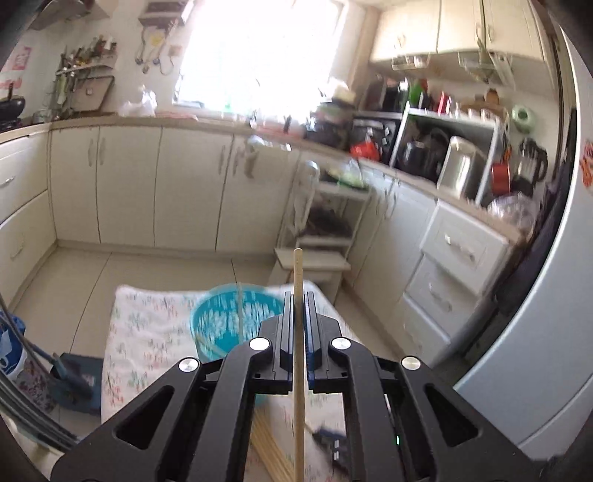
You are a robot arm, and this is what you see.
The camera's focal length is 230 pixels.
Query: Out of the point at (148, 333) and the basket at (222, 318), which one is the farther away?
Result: point at (148, 333)
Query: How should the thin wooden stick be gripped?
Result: Gently, so it doesn't snap.
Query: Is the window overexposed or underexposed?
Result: Overexposed
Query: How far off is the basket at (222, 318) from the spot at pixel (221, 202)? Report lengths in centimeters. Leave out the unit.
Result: 100.4
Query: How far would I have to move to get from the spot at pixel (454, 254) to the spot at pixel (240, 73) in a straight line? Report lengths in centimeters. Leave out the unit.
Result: 173.1
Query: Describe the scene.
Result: A kitchen with cream cabinets runs around a tiled floor, with a bright window above the counter. In front, a black gripper holds a thin wooden stick near a turquoise basket on a floral cloth. Appliances and kitchenware crowd the counter on the right.
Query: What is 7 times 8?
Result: It's 56.
